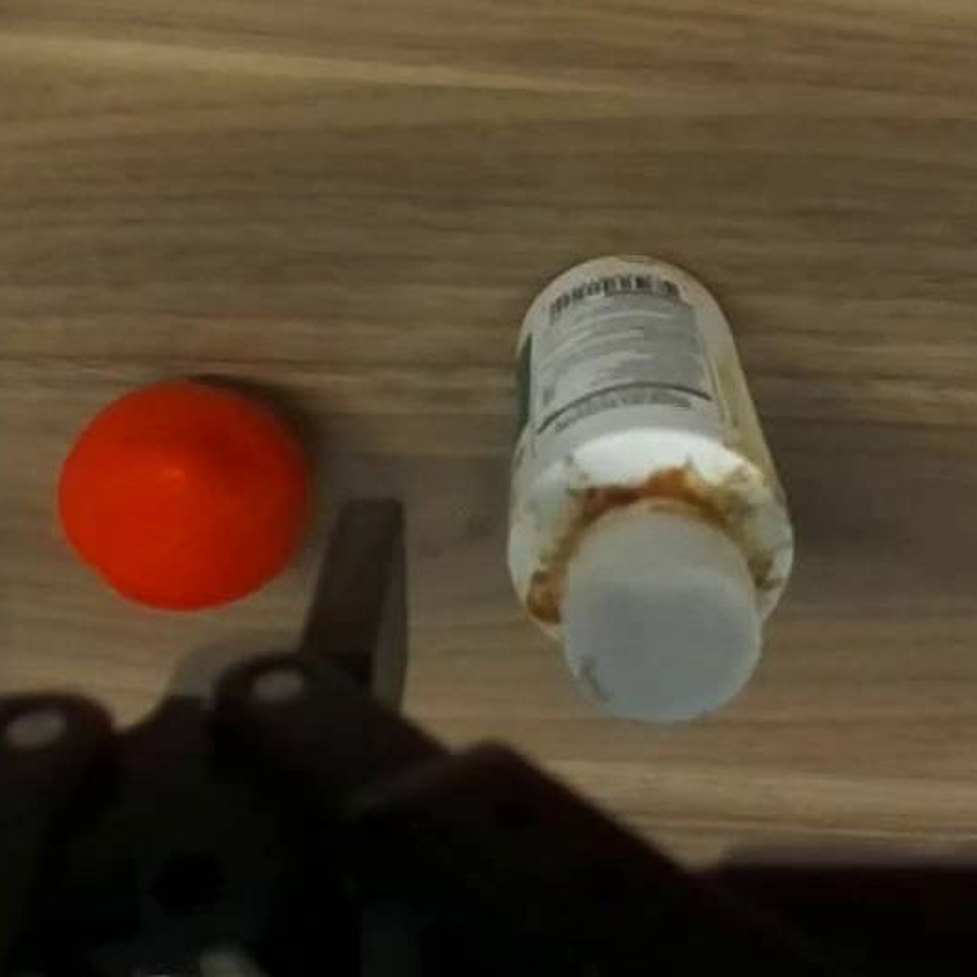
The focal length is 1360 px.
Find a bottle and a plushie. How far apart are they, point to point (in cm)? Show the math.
Bottle: at (626, 372), depth ≈ 20.7 cm
Plushie: at (182, 494), depth ≈ 23.2 cm
Offset across the image ≈ 7.7 cm
Depth offset = 23.2 - 20.7 = 2.5 cm
Total distance = √(offset across the image² + depth offset²) = √(7.7² + 2.5²) = 8.1 cm
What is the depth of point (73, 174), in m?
0.25
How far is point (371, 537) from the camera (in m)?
0.14
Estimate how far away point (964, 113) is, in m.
0.24
